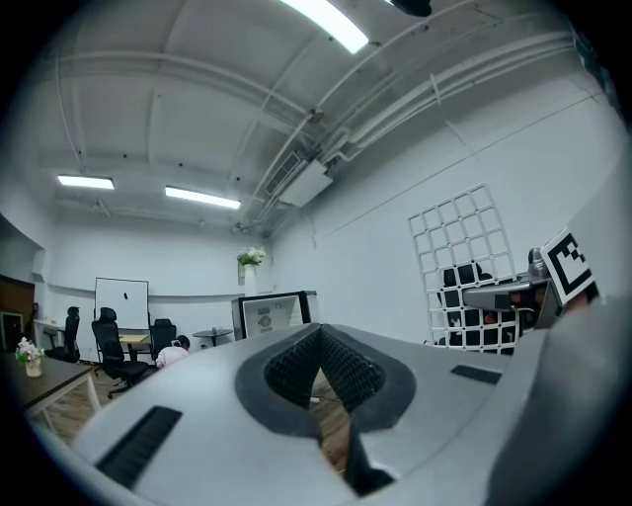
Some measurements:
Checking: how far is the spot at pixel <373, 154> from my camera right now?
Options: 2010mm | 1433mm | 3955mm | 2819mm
2010mm

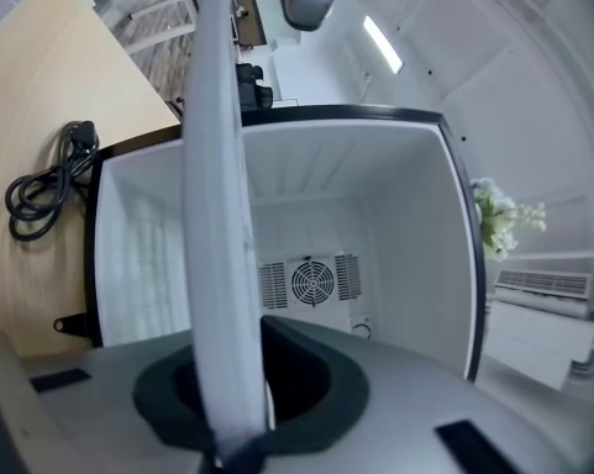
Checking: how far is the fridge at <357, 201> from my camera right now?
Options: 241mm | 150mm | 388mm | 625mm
388mm

